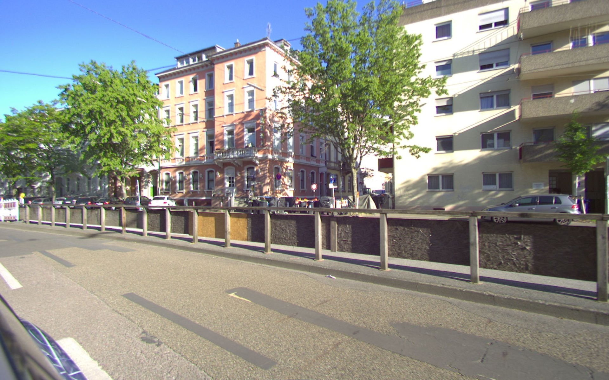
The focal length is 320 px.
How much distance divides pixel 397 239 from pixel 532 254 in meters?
1.89

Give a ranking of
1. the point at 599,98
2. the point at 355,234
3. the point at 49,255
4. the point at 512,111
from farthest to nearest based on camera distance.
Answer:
the point at 512,111 > the point at 599,98 > the point at 49,255 > the point at 355,234

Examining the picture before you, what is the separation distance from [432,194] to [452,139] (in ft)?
13.7

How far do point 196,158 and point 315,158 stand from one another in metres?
13.9

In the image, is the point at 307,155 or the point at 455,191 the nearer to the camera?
the point at 455,191

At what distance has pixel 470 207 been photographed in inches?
887

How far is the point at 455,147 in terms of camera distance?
75.7ft

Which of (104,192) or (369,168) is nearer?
(104,192)

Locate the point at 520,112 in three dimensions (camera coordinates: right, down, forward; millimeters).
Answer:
(14481, -4882, 20762)

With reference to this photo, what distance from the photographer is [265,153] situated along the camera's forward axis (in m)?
30.0

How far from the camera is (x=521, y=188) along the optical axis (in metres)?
21.2

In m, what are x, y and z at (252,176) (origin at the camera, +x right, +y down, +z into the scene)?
(-4.12, -1.05, 27.91)

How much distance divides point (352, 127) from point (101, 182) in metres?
30.8

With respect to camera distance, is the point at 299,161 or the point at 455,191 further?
the point at 299,161

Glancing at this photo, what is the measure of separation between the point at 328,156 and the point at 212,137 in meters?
15.7

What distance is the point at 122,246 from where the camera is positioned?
33.5ft

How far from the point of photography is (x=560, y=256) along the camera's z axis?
4143 mm

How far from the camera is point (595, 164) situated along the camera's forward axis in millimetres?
16173

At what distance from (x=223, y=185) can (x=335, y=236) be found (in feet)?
90.5

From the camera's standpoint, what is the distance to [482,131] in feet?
73.1

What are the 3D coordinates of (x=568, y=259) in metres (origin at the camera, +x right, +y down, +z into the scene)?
(3.50, 0.89, 4.11)

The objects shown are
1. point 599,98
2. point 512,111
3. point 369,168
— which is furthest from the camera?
point 369,168

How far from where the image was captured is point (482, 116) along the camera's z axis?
879 inches
